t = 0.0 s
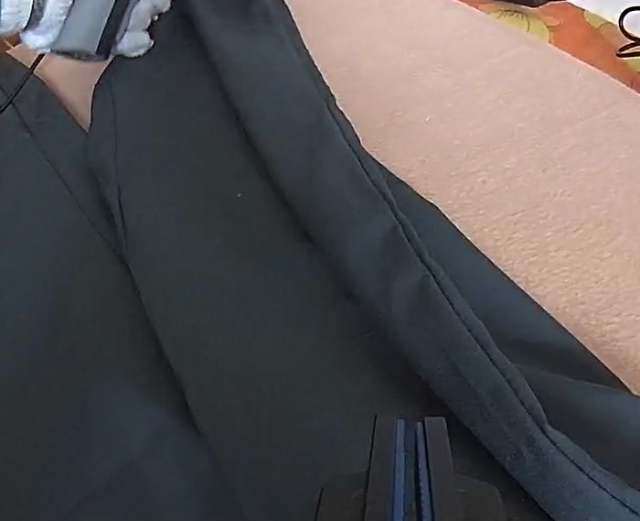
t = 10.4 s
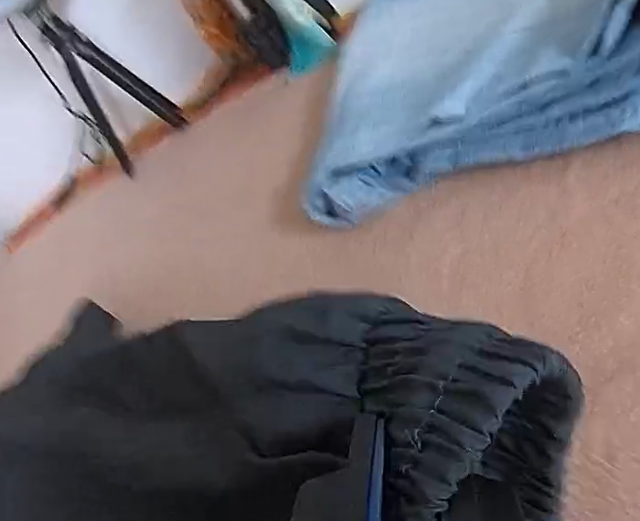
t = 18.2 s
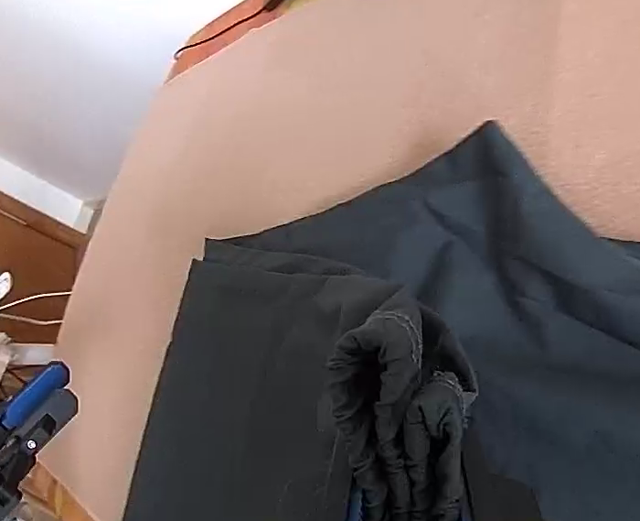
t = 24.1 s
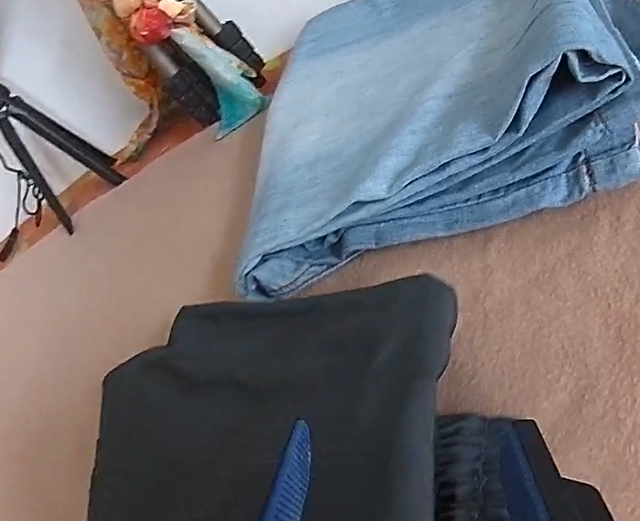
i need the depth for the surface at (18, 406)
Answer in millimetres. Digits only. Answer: 472
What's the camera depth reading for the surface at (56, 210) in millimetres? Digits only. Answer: 583
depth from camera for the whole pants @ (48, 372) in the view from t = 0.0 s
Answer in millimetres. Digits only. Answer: 217
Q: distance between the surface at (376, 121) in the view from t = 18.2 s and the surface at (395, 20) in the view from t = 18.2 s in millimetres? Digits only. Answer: 104
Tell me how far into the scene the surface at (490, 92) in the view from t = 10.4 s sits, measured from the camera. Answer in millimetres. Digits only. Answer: 261
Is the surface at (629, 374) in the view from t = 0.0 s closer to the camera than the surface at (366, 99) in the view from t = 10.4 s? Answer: yes
